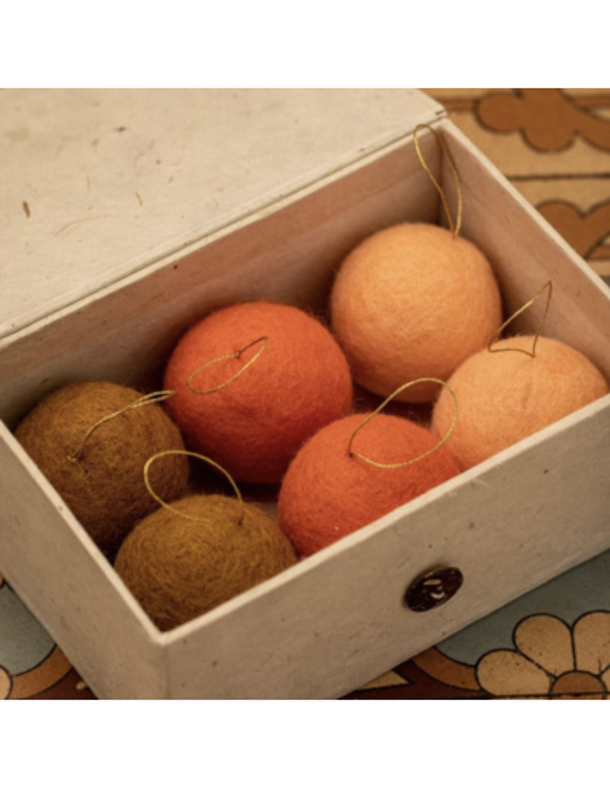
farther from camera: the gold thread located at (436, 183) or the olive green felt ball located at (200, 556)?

The gold thread.

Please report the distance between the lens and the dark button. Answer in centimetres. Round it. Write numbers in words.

Sixty-four centimetres.

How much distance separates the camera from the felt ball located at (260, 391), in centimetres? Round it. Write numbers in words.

Sixty-six centimetres.

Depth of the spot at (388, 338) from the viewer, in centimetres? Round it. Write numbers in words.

Sixty-nine centimetres.

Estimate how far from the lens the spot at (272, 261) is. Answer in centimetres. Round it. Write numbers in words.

Seventy centimetres.

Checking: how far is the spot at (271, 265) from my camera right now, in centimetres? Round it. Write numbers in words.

Seventy centimetres.

